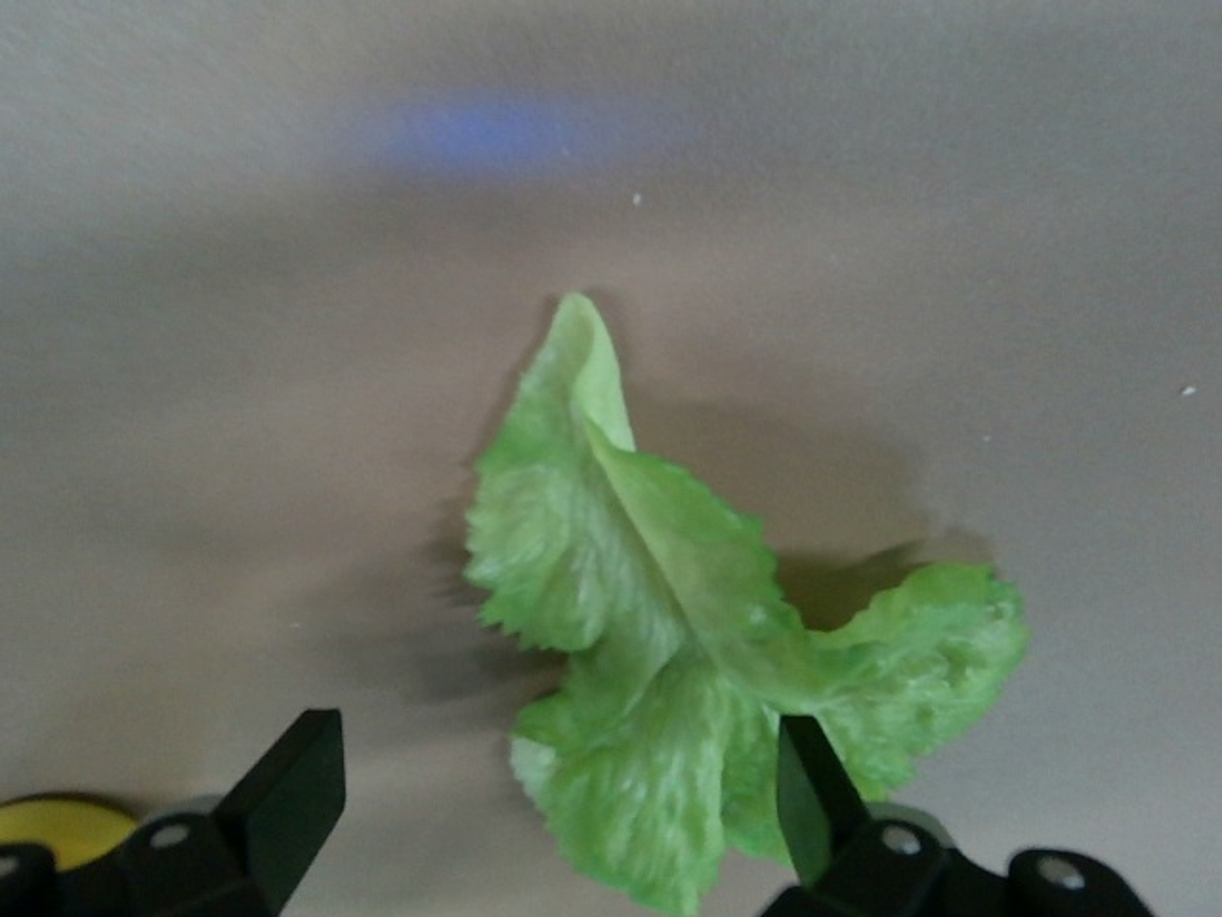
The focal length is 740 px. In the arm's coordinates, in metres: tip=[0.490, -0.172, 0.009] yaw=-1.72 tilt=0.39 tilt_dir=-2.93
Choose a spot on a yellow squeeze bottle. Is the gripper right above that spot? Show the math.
Yellow squeeze bottle: at (58, 828)
Where the gripper would land: (564, 712)
Error right in the image ~ -0.114 m
Error up in the image ~ -0.018 m
Image right, in the arm's axes = (cos(yaw), sin(yaw)) = (cos(-1.72), sin(-1.72)) = (-0.149, -0.989)
Image up, in the arm's axes = (-sin(yaw), cos(yaw)) = (0.989, -0.149)
Move = error right * image right + error up * image up = -0.114 * (-0.149, -0.989) + (-0.018) * (0.989, -0.149) = (-0.001, 0.115) m
New position = tip + move = (0.490, -0.172) + (-0.001, 0.115) = (0.489, -0.057) m
Distance to move = sqrt((-0.001)**2 + 0.115**2) = 0.115 m
Lined up (within 0.02 m)? 0.115 >= 0.02, so no
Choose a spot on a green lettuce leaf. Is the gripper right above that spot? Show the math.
Green lettuce leaf: at (669, 652)
Where the gripper would land: (564, 712)
Error right in the image ~ 0.023 m
Error up in the image ~ 0.019 m
Image right, in the arm's axes = (cos(yaw), sin(yaw)) = (cos(-1.72), sin(-1.72)) = (-0.149, -0.989)
Image up, in the arm's axes = (-sin(yaw), cos(yaw)) = (0.989, -0.149)
Move = error right * image right + error up * image up = 0.023 * (-0.149, -0.989) + 0.019 * (0.989, -0.149) = (0.015, -0.026) m
New position = tip + move = (0.490, -0.172) + (0.015, -0.026) = (0.505, -0.198) m
Distance to move = sqrt(0.015**2 + (-0.026)**2) = 0.030 m
Lined up (within 0.02 m)? 0.030 >= 0.02, so no
